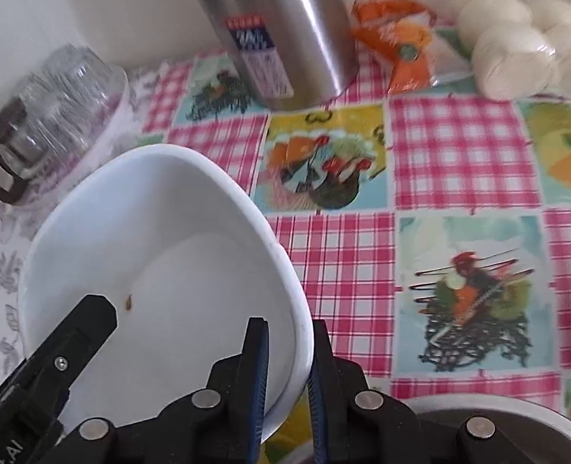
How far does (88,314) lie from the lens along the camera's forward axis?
13.3cm

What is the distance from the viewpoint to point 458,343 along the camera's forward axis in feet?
0.717

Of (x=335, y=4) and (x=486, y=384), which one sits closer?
(x=486, y=384)

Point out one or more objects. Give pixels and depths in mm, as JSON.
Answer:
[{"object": "orange snack packet", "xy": [400, 46], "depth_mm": 296}]

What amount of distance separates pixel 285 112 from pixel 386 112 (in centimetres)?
10.4

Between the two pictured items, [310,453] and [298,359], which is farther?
[310,453]

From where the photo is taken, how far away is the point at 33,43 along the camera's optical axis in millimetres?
468

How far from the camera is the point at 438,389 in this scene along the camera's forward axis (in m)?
0.209

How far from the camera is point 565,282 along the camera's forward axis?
207 millimetres

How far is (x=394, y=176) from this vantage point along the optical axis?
28.8 centimetres

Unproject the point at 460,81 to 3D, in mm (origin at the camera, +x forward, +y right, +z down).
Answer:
(309, 172, -148)

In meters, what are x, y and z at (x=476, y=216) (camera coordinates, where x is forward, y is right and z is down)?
(0.252, 0.145, -0.012)

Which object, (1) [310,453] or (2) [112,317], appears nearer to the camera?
(2) [112,317]

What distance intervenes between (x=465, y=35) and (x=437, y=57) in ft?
0.134

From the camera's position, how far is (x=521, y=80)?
256 millimetres

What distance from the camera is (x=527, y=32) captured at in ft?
0.743

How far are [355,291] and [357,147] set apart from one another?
13.0 cm

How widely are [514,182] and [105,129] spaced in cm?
47.2
